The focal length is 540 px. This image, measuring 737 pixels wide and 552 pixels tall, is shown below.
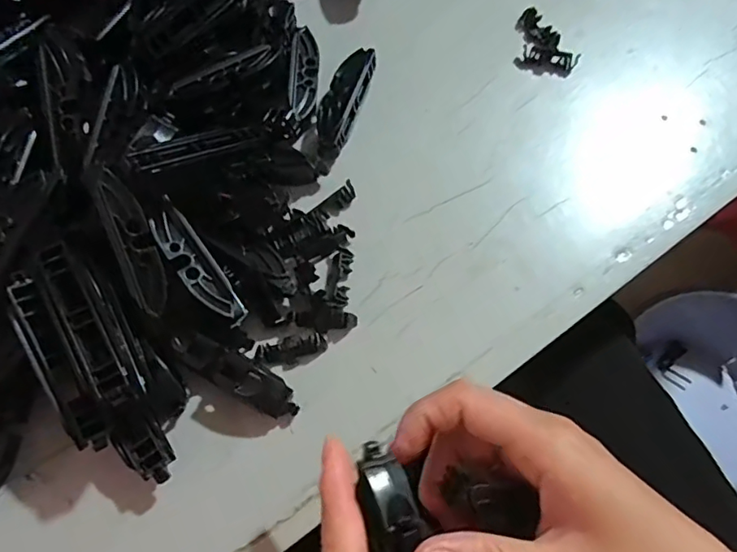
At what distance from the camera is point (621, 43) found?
1.196ft

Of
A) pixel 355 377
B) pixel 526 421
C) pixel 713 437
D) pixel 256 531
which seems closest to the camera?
pixel 526 421

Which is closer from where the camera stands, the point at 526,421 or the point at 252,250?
the point at 526,421

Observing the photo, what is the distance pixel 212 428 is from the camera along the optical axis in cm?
25.8

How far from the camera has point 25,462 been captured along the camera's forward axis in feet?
0.826

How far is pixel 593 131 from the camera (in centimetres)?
33.7

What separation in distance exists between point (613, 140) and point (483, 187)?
0.093 meters

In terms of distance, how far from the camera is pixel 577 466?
0.627ft

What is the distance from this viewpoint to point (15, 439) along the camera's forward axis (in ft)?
0.826

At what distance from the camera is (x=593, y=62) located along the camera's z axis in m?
0.359

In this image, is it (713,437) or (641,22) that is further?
(713,437)

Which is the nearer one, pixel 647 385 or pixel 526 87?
pixel 526 87

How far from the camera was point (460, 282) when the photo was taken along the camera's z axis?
292 mm

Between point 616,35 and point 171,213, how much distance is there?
1.024ft

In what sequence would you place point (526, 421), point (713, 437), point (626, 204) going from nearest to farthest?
1. point (526, 421)
2. point (626, 204)
3. point (713, 437)

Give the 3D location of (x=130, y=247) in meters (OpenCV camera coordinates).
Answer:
(-0.109, -0.013, 0.249)

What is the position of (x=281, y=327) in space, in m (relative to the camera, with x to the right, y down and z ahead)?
(-0.045, 0.027, 0.280)

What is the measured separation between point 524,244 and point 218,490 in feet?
0.658

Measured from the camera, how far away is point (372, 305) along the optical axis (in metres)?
0.285

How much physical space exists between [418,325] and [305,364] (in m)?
0.062

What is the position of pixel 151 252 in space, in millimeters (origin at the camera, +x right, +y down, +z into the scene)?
(-102, -11, 255)

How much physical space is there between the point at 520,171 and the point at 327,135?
0.115m

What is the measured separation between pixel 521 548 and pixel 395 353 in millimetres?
114
